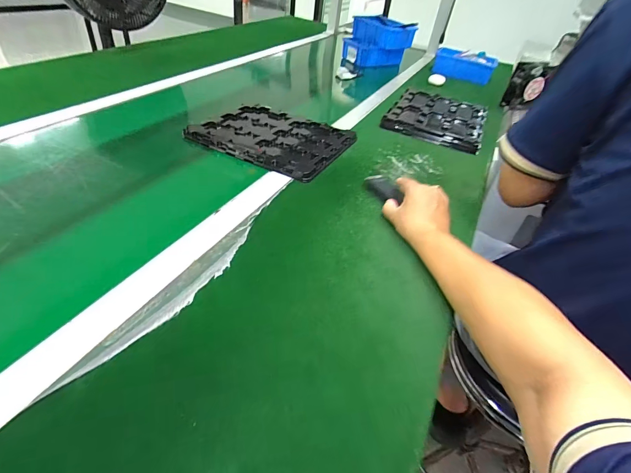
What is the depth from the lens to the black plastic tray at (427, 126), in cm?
85.9
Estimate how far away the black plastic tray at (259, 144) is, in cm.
68.9
